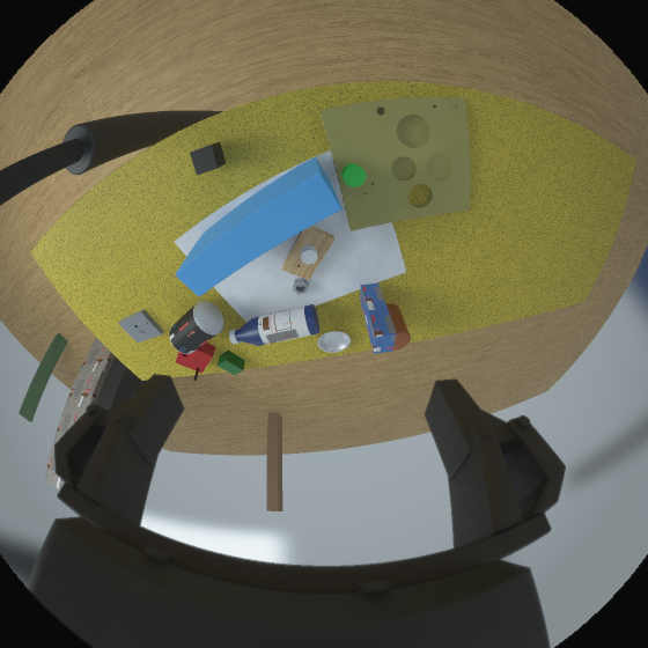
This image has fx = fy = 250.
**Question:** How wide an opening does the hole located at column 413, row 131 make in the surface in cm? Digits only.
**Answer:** 5.0

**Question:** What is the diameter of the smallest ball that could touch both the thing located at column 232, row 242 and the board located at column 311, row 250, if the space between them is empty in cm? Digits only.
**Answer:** 3.7

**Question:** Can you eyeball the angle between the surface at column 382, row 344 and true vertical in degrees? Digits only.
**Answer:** 90

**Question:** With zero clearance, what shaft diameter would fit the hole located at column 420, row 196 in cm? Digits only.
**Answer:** 4.1

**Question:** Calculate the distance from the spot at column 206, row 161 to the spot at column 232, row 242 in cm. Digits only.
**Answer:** 12.7

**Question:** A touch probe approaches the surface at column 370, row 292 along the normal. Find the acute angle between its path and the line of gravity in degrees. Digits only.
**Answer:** 90

